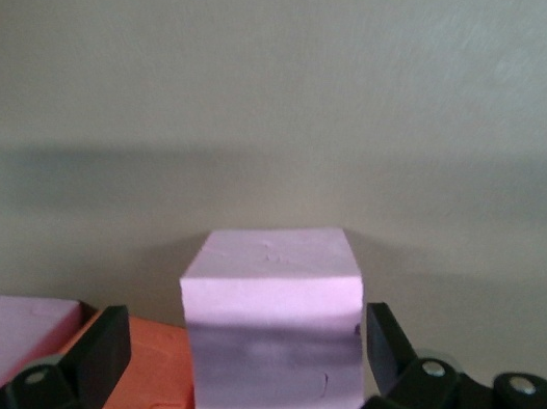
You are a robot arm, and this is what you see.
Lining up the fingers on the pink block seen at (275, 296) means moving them 1.0 cm to the right and 1.7 cm up.
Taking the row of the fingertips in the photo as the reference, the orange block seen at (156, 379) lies below it.
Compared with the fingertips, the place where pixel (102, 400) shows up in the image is lower.
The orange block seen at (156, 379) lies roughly 4.9 cm from the fingertips.
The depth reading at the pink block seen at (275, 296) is 13.8 cm.
